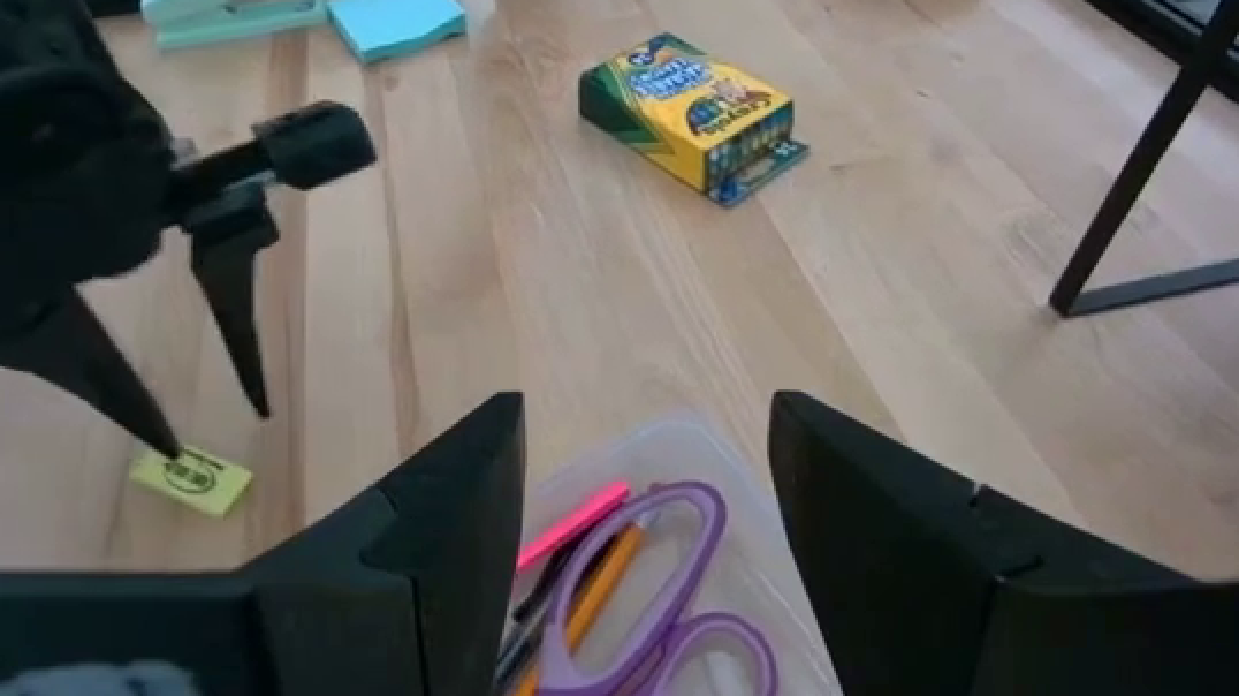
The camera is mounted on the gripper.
**Question:** If a flash went off at the camera, which object would its light reach last, the orange pencil @ <595, 595> or the mint stapler @ <194, 10>?
**Answer:** the mint stapler

**Question:** Suppose a leash fixed at the camera lets a toy go as far as the mint stapler @ <194, 10> at most. Could the toy get to the pink pen @ <604, 503>?
**Answer:** yes

**Question:** Which way should the mint stapler @ <194, 10> slide to get farther from the centre of the photo, right or left?
**Answer:** left

**Question:** If the photo were rotated 90 degrees clockwise, which would be further left: the pink pen @ <604, 503> or the mint stapler @ <194, 10>?
**Answer:** the pink pen

